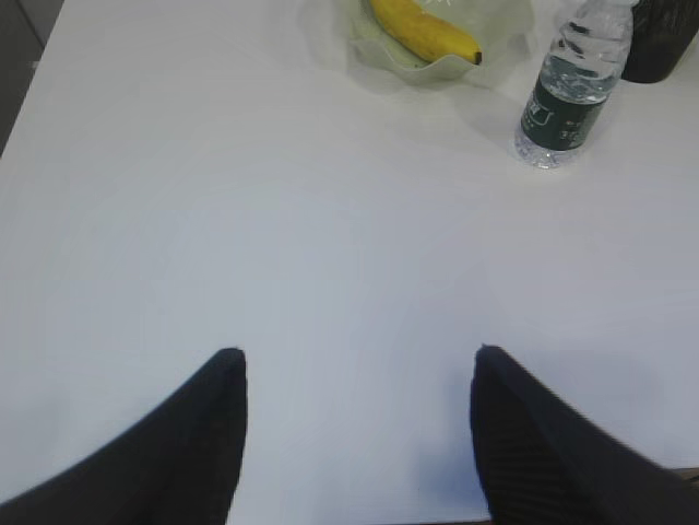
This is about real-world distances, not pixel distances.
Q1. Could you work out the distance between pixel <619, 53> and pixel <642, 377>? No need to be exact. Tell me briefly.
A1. Around 239 mm, point to point.

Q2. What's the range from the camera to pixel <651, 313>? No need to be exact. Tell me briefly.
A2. Looks like 423 mm.

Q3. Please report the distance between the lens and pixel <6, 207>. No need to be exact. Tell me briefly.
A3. Roughly 459 mm from the viewpoint.

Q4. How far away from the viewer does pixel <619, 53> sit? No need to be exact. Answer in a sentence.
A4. The depth is 402 mm.

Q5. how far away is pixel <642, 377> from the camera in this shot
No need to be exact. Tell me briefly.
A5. Roughly 395 mm.

